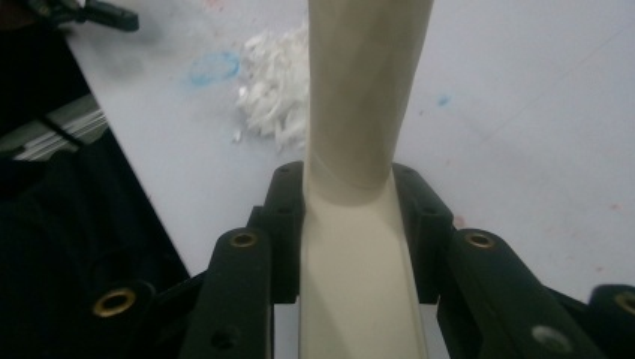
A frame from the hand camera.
depth reading for the cream brush handle at pixel (x=366, y=112) - 7.7 centimeters
camera range to pixel (x=295, y=259) - 7.9 centimeters
range offset pixel (x=298, y=15) behind the scraps at pixel (x=277, y=83) - 5.6 centimeters
d(the cream brush handle at pixel (x=366, y=112), the scraps at pixel (x=277, y=83)) - 22.5 centimeters
